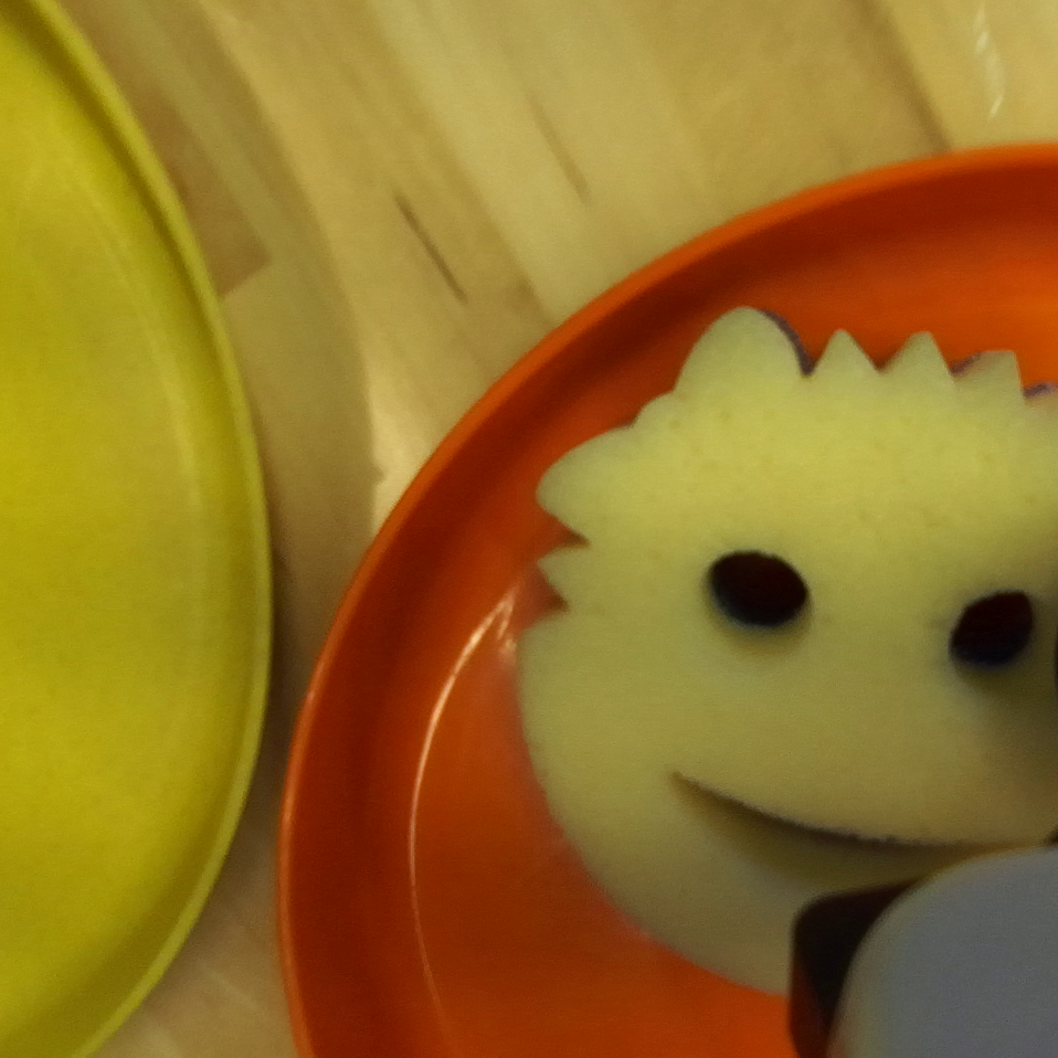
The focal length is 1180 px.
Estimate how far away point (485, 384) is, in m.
0.204
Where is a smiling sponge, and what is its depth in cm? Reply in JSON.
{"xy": [796, 722], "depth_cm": 17.6}
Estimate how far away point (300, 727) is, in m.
0.194
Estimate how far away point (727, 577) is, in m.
0.177
